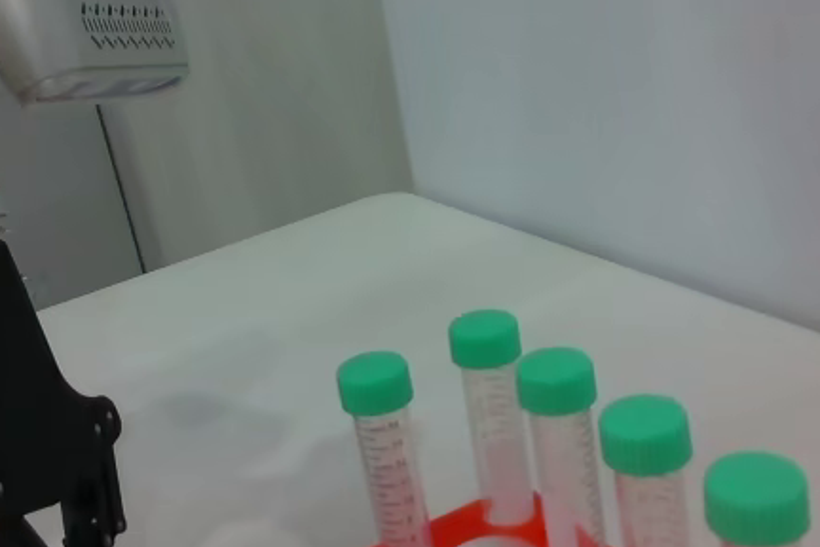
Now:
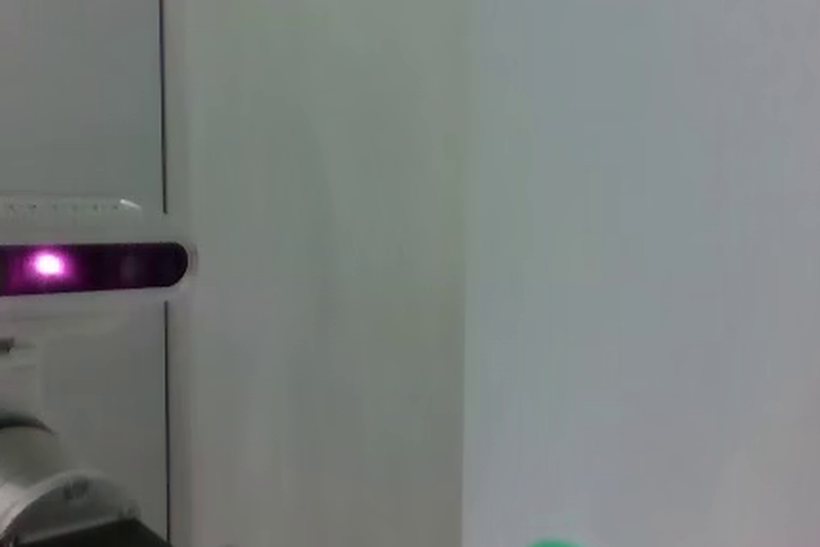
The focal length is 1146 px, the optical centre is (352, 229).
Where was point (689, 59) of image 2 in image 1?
out of view
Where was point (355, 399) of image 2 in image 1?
[279, 42]
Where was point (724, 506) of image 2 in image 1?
[653, 8]
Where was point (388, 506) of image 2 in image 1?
[332, 137]
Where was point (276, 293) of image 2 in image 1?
out of view
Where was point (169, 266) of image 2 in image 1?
moved
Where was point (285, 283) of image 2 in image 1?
out of view
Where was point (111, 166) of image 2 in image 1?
out of view
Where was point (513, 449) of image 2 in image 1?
[437, 24]
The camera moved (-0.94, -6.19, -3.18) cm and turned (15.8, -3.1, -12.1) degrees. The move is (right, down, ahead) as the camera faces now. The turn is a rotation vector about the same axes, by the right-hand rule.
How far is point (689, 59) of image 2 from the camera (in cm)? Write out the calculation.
In image 1: out of view, so can't triangulate
Depth: about 65.9 cm
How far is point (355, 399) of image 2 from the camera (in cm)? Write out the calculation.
In image 1: (279, 42)
Lens distortion: small
Without the rotation = (279, 42) rotated by (-15.8, 3.1, 12.1) degrees = (349, 353)
Shift in y = 353 - 399 = -46 px
Pixels from centre = 353 - 229 = 124 px
Depth = (focal length * move down - pixels from centre * move ahead) / shift = (1146 * (-6.19) - 124 * (-3.18)) / (-46) = (-7093.74 - (-394.32)) / (-46) = -6699.42 / (-46) = 145.6 cm
